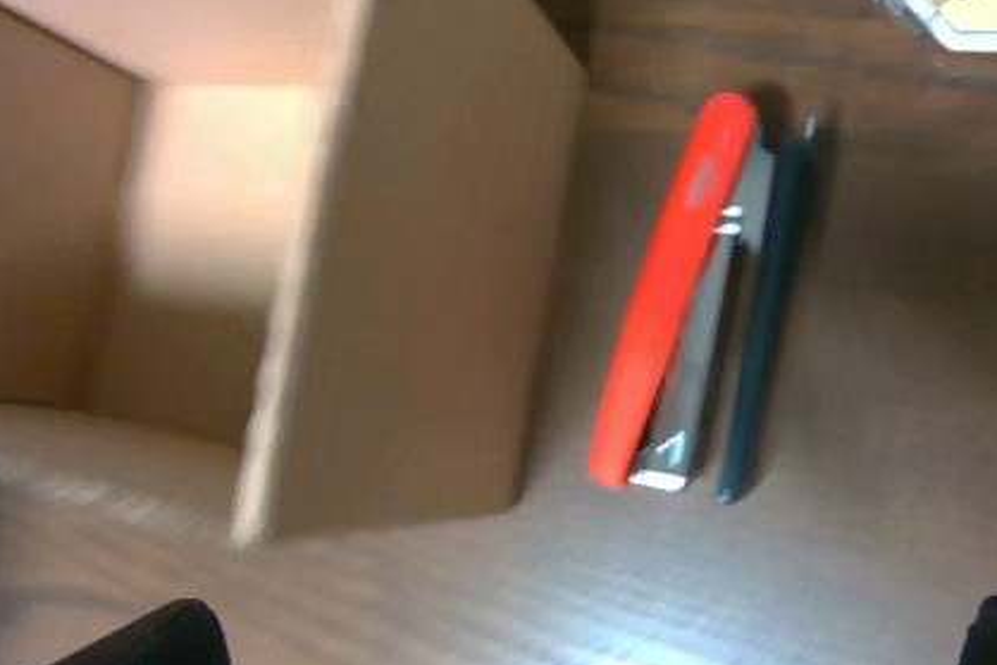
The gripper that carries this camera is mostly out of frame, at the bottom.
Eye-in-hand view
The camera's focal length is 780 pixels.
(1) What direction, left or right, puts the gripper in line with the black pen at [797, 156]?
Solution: right
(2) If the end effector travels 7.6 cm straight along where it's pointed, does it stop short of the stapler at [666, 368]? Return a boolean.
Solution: true
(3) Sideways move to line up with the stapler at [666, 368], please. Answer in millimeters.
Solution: right 21 mm
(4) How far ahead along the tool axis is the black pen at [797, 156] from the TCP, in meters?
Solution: 0.130 m
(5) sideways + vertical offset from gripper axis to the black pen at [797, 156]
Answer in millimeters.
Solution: right 54 mm, up 41 mm
